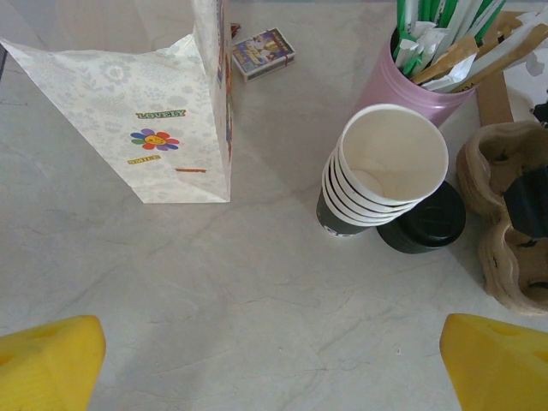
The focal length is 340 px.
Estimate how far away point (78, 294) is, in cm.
39.0
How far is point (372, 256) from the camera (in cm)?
42.1
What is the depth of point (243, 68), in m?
0.484
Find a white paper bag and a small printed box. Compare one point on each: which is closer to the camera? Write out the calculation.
White paper bag: at (151, 110), depth ≈ 24.3 cm
Small printed box: at (261, 55), depth ≈ 49.3 cm
Depths: 24.3 < 49.3
Closer: white paper bag
